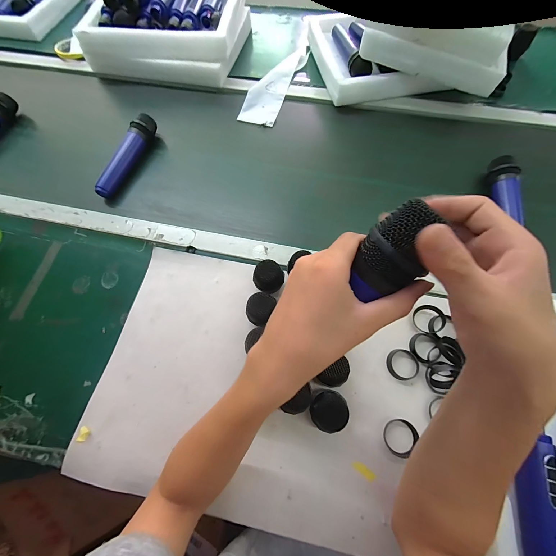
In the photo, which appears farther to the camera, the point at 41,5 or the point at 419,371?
the point at 41,5

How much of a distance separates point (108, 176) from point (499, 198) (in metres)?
0.742

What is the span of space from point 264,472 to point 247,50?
104.7cm

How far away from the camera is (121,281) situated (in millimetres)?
437

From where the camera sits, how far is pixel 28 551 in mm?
645

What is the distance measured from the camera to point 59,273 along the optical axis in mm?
443

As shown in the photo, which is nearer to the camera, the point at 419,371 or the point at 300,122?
the point at 419,371

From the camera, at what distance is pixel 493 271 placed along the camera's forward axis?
0.519 ft

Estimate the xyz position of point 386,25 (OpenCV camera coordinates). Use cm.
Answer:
(21.7, -50.5, 50.9)

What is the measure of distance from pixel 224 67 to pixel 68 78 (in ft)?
1.330

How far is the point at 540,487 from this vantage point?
0.277m

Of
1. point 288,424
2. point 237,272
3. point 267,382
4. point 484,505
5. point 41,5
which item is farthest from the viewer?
point 41,5

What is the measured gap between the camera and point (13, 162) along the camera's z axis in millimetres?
599

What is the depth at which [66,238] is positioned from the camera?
1.554 feet

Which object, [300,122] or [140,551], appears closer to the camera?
[140,551]

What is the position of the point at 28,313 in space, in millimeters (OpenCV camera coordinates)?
(-412, 59, 420)

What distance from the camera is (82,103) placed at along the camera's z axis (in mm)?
670

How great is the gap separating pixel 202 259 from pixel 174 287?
6.5 cm

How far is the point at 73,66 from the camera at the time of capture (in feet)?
2.220

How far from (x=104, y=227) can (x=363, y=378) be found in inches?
20.60

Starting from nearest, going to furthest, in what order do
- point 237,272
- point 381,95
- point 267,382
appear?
point 267,382 < point 237,272 < point 381,95

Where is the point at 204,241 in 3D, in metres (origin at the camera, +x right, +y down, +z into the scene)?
(-0.135, -0.066, 0.465)

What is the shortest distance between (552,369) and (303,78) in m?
0.784
